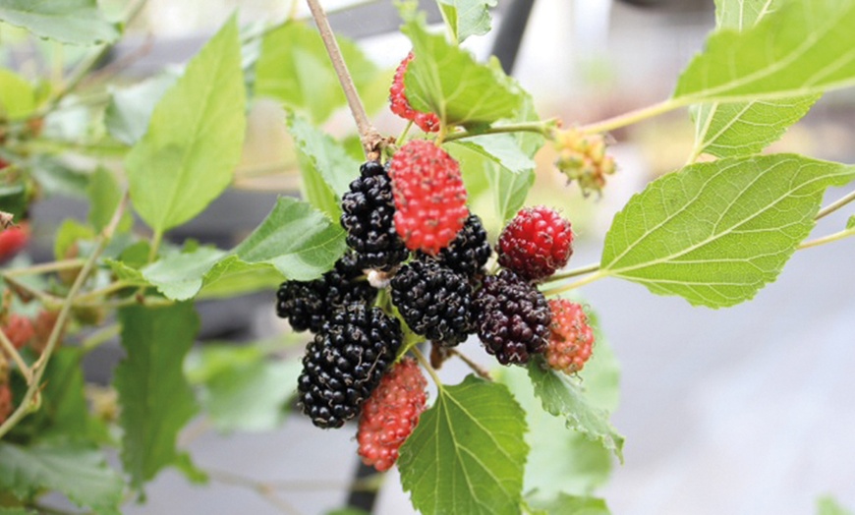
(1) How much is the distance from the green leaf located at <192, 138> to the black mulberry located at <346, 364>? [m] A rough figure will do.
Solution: 0.10 m.
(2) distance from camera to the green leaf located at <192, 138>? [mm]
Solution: 305 mm.
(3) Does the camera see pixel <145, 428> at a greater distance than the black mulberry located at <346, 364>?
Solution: Yes.
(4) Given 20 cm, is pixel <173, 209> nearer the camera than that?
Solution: No.
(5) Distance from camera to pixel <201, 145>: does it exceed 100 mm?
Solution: Yes.
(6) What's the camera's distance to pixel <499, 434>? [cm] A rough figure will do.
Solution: 25 cm.
